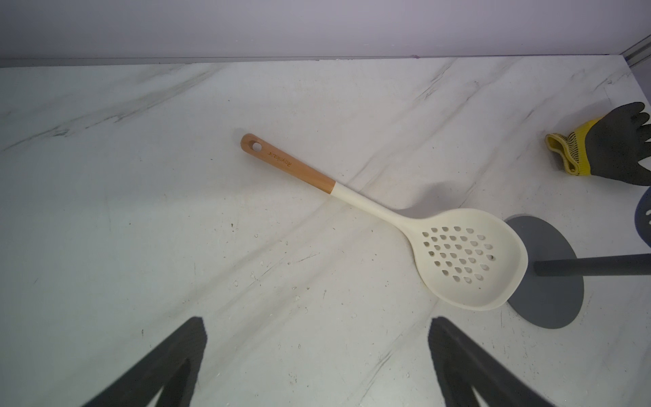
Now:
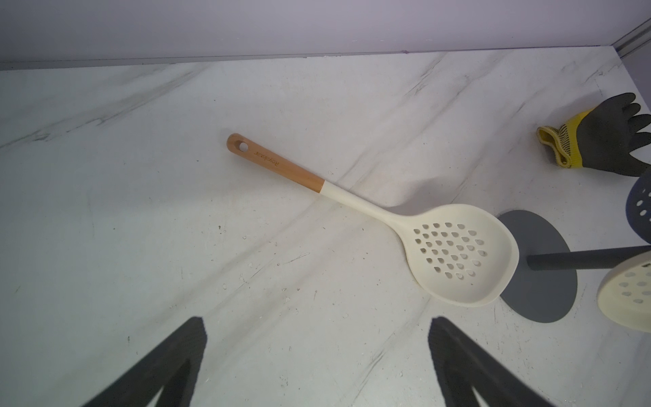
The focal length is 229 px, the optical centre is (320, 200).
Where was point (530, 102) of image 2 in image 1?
[539, 109]
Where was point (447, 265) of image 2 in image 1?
[455, 268]
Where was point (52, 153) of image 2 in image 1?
[71, 149]
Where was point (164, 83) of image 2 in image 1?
[180, 82]
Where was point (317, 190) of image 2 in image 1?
[328, 191]
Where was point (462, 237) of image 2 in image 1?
[470, 241]
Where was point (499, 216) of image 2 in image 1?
[507, 221]
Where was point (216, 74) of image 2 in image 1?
[230, 75]
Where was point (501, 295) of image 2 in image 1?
[509, 300]
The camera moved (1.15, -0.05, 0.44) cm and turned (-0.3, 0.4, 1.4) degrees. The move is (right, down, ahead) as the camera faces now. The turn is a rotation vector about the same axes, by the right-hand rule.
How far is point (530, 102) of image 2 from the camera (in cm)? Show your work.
Match in image 1: (539, 109)
Lens distortion: small
With the camera's turn undone = (539, 109) rotated by (0.3, -0.4, -1.4) degrees = (534, 103)
Parallax in x = 534 - 530 = 4 px, too small to triangulate
Depth ≈ 40.0 cm
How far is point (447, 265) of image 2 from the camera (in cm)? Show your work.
Match in image 1: (455, 268)
Lens distortion: small
With the camera's turn undone = (455, 268) rotated by (0.3, -0.4, -1.4) degrees = (454, 263)
Parallax in x = 454 - 447 = 7 px, too small to triangulate
Depth ≈ 28.6 cm
